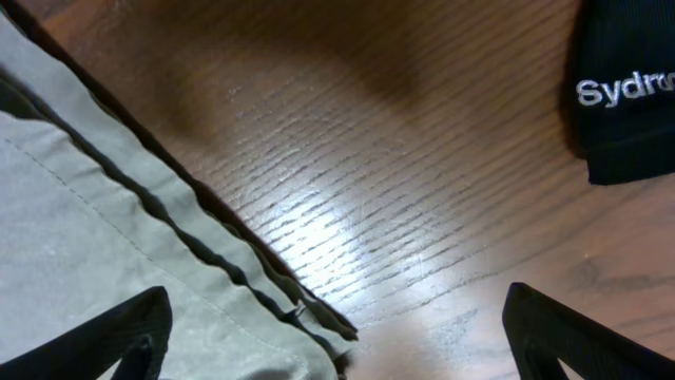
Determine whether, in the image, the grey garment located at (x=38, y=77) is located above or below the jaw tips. In the image, the grey garment located at (x=38, y=77) is above the jaw tips.
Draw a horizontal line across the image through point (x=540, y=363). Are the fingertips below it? No.
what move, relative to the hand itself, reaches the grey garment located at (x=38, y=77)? It needs 10.3 centimetres left, 5.7 centimetres up and 5.1 centimetres forward.
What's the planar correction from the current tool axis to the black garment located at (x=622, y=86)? The sideways and vertical offset from the gripper's axis to the black garment located at (x=622, y=86) is 10.3 centimetres right and 5.4 centimetres up.
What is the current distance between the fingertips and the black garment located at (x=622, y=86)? The gap is 12.8 centimetres.
